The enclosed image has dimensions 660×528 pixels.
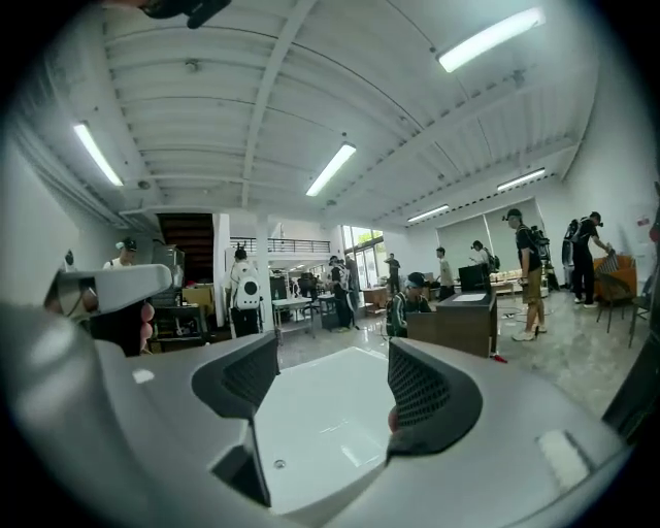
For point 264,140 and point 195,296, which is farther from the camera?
point 195,296

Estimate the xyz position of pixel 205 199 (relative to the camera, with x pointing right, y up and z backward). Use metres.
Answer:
(-2.405, 1.163, -2.383)

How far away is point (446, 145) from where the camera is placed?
1750 millimetres

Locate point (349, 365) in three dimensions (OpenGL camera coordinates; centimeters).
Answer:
(9.9, -61.9, -81.7)

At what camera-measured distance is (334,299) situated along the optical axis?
317.6 centimetres

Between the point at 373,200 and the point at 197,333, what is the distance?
14.637ft

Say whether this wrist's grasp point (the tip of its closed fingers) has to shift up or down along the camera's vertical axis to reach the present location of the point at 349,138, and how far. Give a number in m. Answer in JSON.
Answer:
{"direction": "up", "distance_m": 1.648}

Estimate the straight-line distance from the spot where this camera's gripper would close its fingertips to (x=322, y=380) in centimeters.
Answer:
84.5

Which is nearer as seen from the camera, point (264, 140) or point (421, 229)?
point (264, 140)

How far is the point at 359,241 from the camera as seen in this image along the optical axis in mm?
5336

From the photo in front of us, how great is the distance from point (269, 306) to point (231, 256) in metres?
1.80

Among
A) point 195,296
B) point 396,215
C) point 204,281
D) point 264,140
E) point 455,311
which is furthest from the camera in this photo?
point 396,215

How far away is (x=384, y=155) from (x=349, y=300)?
2662 mm

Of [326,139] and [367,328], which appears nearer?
[326,139]

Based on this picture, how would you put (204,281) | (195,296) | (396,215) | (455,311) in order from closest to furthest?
(455,311) → (195,296) → (204,281) → (396,215)

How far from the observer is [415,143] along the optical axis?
166.9 centimetres

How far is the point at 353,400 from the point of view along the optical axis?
0.55 m

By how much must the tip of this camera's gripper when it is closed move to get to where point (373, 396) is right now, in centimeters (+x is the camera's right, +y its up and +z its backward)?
(19.2, -55.3, -44.8)

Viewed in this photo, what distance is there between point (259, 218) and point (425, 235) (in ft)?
16.24

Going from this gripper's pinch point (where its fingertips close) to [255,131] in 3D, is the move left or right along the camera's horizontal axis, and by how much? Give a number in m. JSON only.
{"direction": "left", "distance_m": 0.815}

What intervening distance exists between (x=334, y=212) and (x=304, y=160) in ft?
6.29

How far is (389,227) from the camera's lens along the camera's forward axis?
479.1 centimetres

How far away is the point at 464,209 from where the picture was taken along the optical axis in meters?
3.74

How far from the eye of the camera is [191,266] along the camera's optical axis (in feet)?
10.22

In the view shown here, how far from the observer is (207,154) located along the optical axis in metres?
1.53

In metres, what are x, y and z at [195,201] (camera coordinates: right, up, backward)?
(-2.574, 1.112, -2.281)

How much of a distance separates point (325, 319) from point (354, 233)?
3152 mm
